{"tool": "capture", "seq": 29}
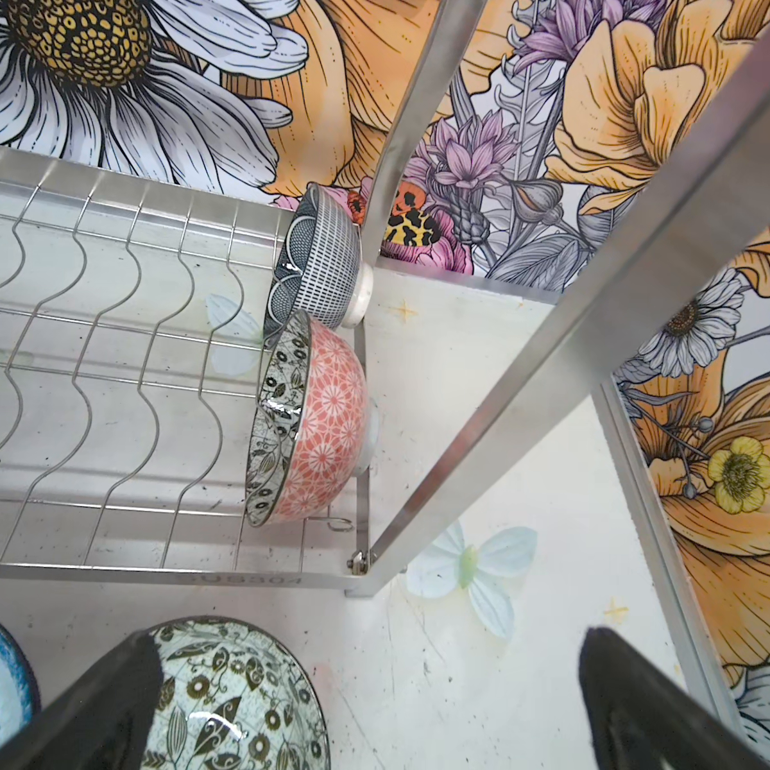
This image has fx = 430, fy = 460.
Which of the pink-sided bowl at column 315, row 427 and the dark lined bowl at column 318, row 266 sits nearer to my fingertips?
The pink-sided bowl
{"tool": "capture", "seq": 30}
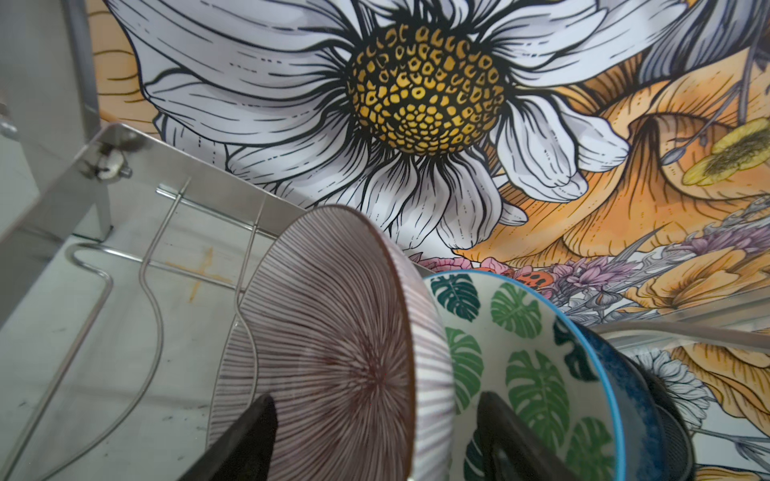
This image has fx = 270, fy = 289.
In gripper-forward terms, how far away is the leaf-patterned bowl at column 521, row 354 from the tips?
Around 4.7 cm
